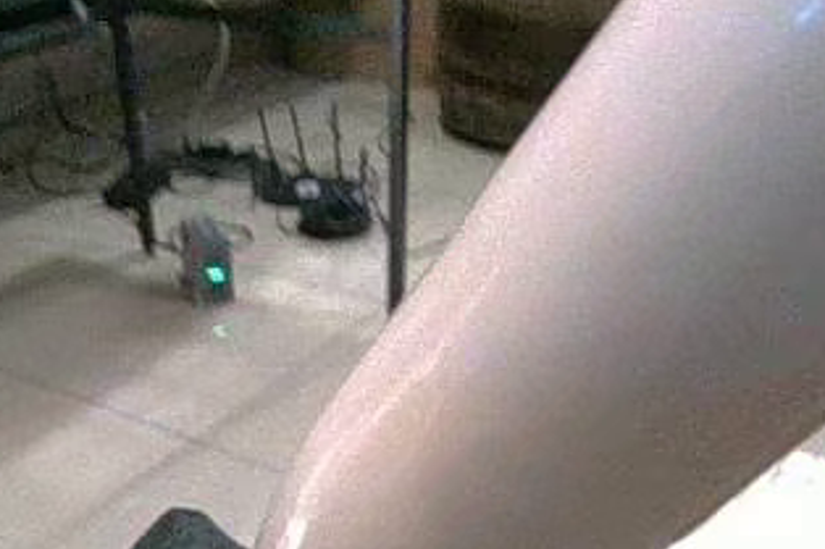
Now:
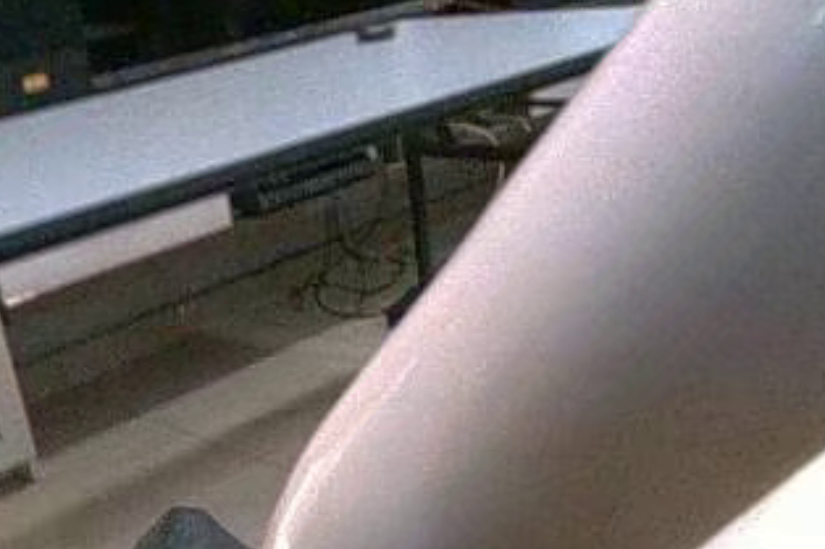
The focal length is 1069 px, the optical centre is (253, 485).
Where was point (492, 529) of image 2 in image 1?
moved
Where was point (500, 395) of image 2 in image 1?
moved
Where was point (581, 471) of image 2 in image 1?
moved
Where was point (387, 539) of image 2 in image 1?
moved
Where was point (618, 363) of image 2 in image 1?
moved
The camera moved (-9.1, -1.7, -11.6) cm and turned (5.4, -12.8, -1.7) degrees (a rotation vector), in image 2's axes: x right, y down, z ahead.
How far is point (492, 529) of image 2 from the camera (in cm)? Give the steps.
Same point in image 1: it moved, so can't triangulate
Depth ≈ 6.4 cm
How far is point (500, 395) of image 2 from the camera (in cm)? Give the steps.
Same point in image 1: it moved, so can't triangulate
Depth ≈ 6.3 cm
